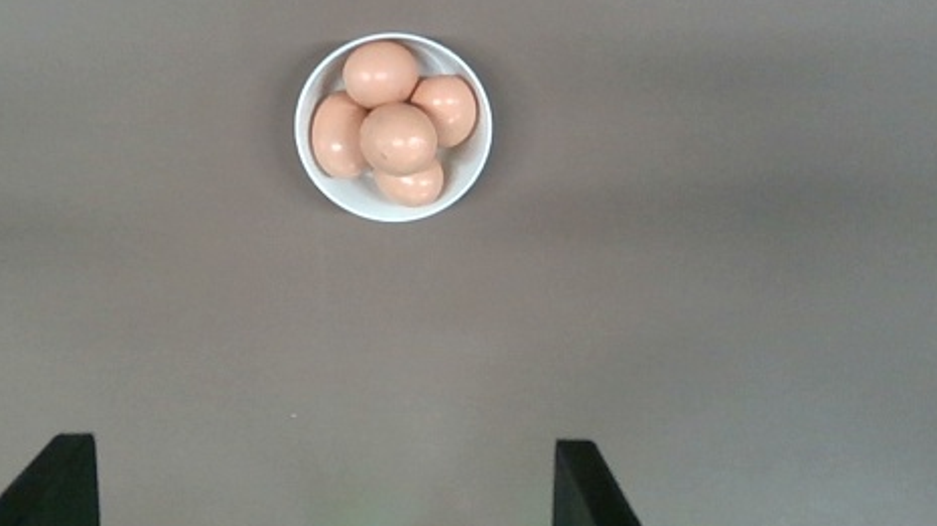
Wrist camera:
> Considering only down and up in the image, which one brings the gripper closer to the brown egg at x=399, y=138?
up
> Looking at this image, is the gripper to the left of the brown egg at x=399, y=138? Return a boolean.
true
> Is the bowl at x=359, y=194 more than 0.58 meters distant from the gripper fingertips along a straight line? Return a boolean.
false
